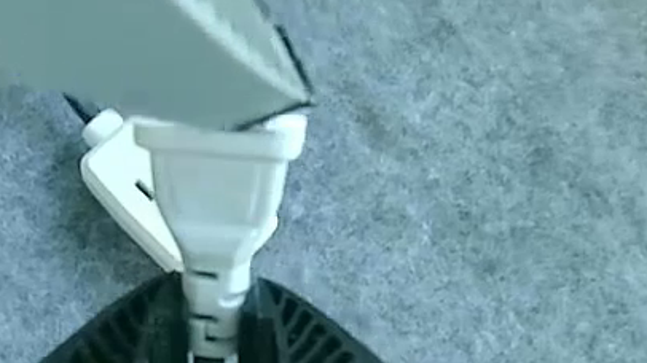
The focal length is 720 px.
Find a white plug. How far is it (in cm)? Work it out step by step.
Position in the image: (117, 164)
Opposite edges: (99, 114), (142, 249)
Size in pixels = √((142 - 99)² + (249 - 114)²) = 142 px
True size ≈ 3.9 cm
Depth = focal length · true size / size in pixels = 720 · 3.9 / 142 = 19.8 cm
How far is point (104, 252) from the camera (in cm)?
19.8
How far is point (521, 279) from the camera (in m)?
0.207
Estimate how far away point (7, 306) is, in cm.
19.1
